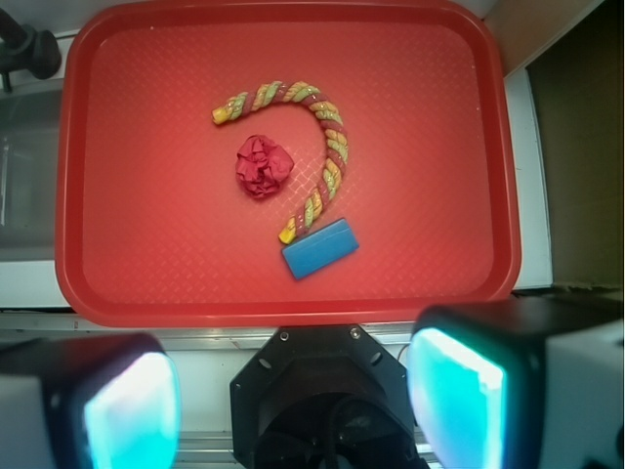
Could you estimate how far the surface at (331, 337) is from the camera in cm? Leave out the unit. Answer: 26.7
Estimate depth: the surface at (458, 92). [cm] Leave out the unit. Answer: 29.9
If you stretched a string from the surface at (273, 84) straight to the surface at (496, 286), how long would it be in cm? Leave out the unit. Answer: 27.1
How far away from the viewer does the surface at (96, 279) sit in cm? Leave out the unit. Answer: 28.0
depth from camera for the surface at (273, 84)
[cm] Leave out the unit. Answer: 28.9
Next, the distance between the surface at (149, 25) and the surface at (331, 337). [cm] Leave out the unit. Answer: 33.5
Measure the surface at (96, 279) to the surface at (458, 92), straight line. [cm] Leave out the unit. Answer: 37.9
